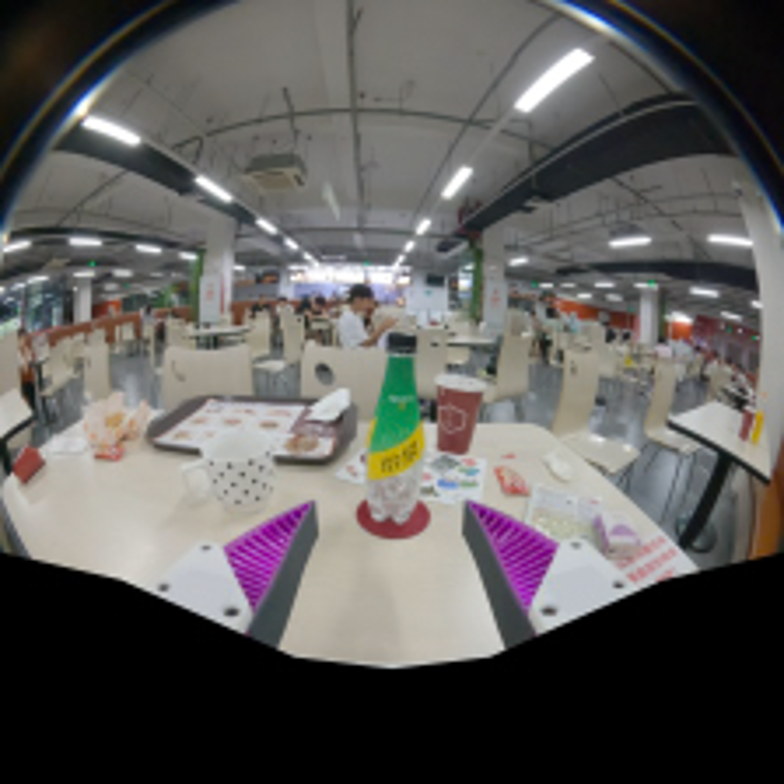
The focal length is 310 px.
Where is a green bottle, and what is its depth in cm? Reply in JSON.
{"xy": [397, 435], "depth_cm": 28.8}
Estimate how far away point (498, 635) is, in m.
0.179
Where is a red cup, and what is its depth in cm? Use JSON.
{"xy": [456, 421], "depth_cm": 49.8}
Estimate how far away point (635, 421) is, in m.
3.020
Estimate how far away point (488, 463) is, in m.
0.487
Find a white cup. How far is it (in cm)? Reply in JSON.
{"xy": [239, 463], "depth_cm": 29.5}
